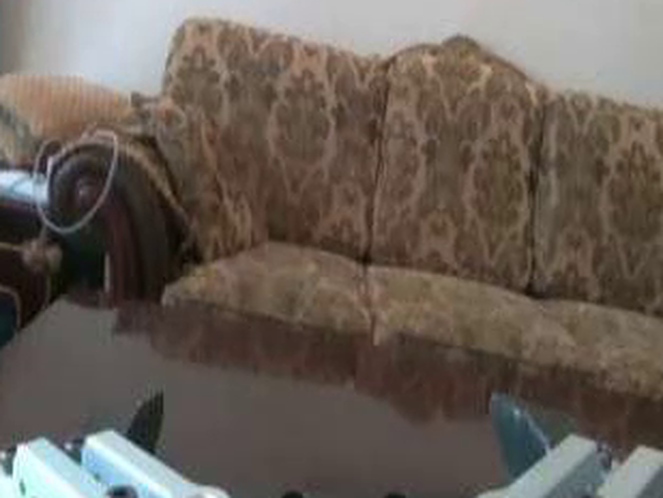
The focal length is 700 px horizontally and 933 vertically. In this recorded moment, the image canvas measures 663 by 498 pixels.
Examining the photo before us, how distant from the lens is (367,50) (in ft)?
8.719

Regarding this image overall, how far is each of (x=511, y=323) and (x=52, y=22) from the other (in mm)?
1906

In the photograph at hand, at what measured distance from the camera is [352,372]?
125.7 cm

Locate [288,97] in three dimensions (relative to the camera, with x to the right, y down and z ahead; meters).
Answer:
(-0.152, -0.389, 2.354)

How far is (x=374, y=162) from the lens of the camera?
7.790 ft

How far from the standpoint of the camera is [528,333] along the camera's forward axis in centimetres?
187.4

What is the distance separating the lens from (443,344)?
1.794m

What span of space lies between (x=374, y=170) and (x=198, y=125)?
0.652 metres

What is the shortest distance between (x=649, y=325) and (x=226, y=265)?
1297 mm

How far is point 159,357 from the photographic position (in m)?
1.144

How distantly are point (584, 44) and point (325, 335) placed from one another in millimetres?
1732

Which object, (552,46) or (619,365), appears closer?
(619,365)

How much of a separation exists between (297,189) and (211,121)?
0.337m

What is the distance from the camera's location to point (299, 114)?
7.722 ft

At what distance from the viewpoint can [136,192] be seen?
70.54 inches

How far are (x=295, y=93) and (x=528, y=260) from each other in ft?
2.914

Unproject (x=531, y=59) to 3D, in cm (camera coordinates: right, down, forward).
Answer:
(75.1, -54.5, 266.8)

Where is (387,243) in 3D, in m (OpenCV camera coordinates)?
(0.179, -0.018, 2.353)

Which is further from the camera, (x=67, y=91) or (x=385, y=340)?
(x=67, y=91)

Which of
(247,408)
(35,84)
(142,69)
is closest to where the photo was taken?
(247,408)

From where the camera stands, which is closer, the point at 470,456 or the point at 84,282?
the point at 470,456

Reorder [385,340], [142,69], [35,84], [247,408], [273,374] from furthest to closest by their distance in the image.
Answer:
[142,69] → [35,84] → [385,340] → [273,374] → [247,408]

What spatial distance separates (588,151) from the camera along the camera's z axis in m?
2.376
